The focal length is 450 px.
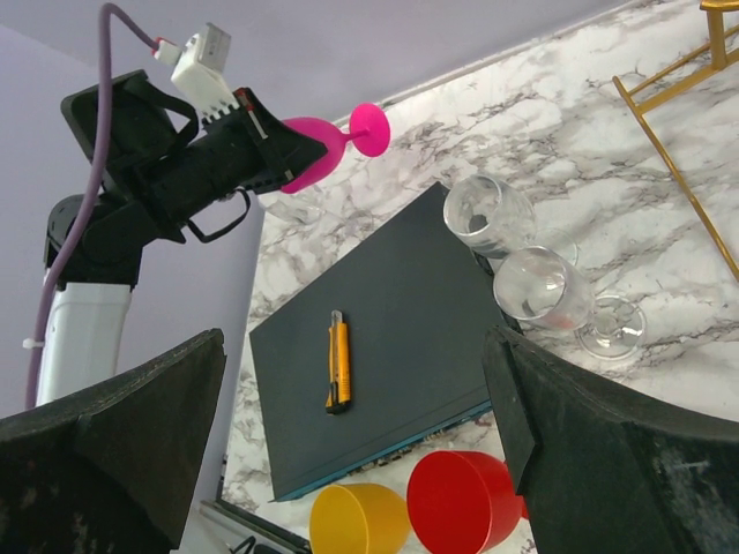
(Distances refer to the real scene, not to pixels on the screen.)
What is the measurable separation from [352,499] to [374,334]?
221 millimetres

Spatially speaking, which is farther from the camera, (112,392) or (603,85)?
(603,85)

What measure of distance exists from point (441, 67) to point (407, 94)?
0.07 m

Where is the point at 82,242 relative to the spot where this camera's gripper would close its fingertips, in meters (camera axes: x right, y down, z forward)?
(-0.215, -0.048, 0.191)

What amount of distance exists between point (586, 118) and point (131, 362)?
2.621ft

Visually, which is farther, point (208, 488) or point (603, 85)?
point (208, 488)

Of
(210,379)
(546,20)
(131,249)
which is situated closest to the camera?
(210,379)

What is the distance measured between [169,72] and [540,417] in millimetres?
874

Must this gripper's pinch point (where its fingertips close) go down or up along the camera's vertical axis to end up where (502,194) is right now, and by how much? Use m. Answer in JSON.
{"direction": "up", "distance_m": 0.092}

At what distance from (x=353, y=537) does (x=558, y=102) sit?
22.07 inches

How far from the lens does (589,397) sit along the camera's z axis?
0.279ft

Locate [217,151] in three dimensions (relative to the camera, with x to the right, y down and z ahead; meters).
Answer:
(-0.142, -0.118, 0.413)

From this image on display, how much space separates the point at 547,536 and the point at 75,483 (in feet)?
0.31

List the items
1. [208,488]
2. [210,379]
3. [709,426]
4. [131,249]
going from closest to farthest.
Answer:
[709,426]
[210,379]
[131,249]
[208,488]

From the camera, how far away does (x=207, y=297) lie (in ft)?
2.96

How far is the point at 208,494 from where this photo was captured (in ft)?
2.88

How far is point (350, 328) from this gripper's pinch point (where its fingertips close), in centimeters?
50.5

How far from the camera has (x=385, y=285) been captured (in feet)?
2.06

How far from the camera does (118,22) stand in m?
0.68

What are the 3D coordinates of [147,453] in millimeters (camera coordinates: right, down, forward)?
(-49, 38, 98)

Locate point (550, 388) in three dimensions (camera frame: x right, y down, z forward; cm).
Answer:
(3.8, 2.3, 9.6)

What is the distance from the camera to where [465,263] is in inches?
21.62

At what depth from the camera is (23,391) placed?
26.43 inches

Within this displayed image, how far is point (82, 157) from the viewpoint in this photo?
2.466 ft

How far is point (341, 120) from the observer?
86.1 centimetres

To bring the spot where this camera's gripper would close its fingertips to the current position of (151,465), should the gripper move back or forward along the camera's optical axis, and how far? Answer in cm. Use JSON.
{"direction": "back", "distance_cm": 4.9}

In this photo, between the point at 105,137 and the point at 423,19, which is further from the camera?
the point at 423,19
